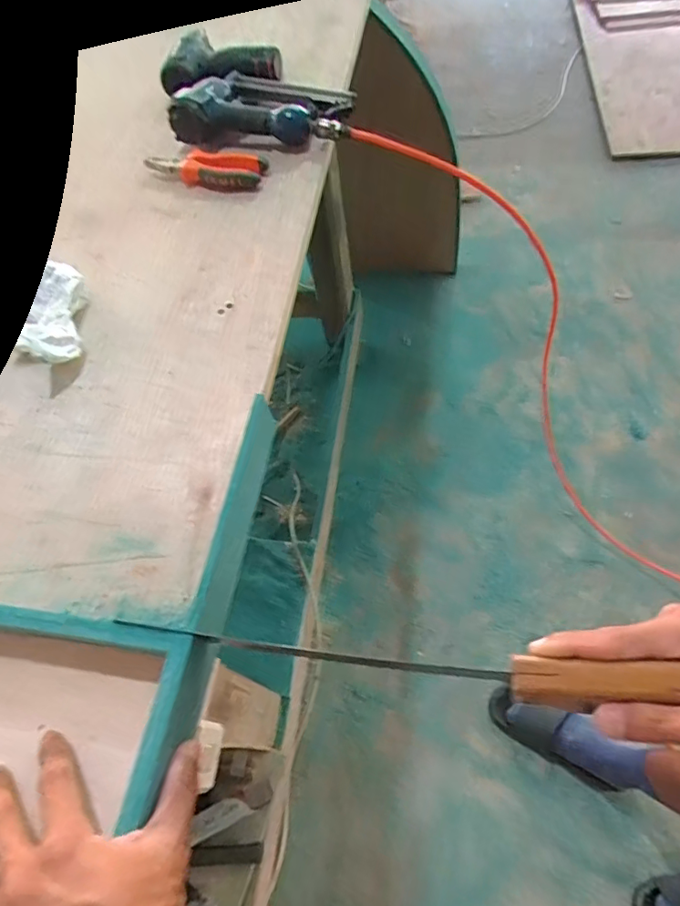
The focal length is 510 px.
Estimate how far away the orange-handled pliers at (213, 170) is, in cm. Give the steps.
Opposite edges: (144, 164), (267, 171)
Physical span parallel to the image plane ~ 16.9 cm
Span in the image = sqrt((267 - 144)**2 + (171 - 164)**2) = 123 px
Depth = focal length * physical span / span in the image = 510 * 16.9 / 123 = 70.1 cm
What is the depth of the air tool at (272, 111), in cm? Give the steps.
Opposite edges: (167, 108), (349, 114)
Physical span parallel to the image plane ~ 26.6 cm
Span in the image = sqrt((349 - 167)**2 + (114 - 108)**2) = 182 px
Depth = focal length * physical span / span in the image = 510 * 26.6 / 182 = 74.5 cm
